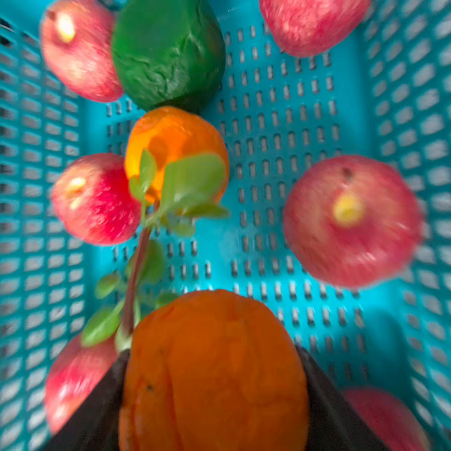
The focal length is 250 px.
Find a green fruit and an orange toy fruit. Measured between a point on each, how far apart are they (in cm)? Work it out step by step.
Green fruit: pixel (167, 44), depth ≈ 13.1 cm
Orange toy fruit: pixel (215, 387), depth ≈ 6.6 cm
Gap across the image ≈ 12.8 cm
Depth gap = 13.1 - 6.6 = 6.5 cm
Total distance = √(gap across the image² + depth gap²) = √(12.8² + 6.5²) = 14.4 cm
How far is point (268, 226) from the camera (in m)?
0.163
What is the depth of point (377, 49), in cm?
13.8
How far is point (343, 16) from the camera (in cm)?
12.9
